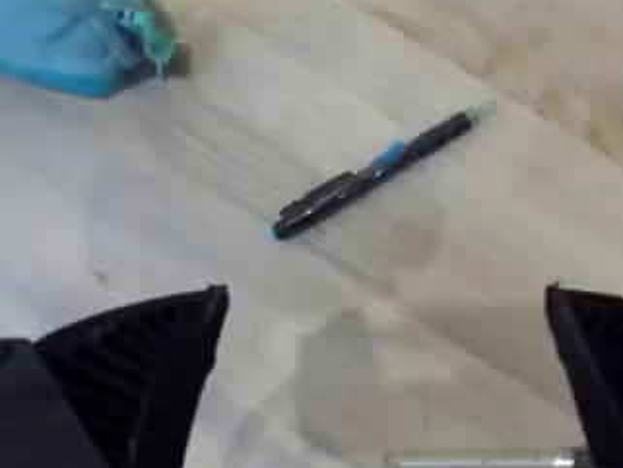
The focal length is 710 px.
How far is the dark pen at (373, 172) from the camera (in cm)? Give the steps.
True size ≈ 14.5 cm
Opposite edges: (273, 230), (492, 105)
Size in the image = √((492 − 273)² + (230 − 105)²) = 252 px
Depth = focal length × true size ÷ size in the image = 710 × 14.5 ÷ 252 = 40.9 cm
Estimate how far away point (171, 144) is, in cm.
41.4
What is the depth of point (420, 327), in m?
0.403
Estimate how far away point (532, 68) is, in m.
0.413
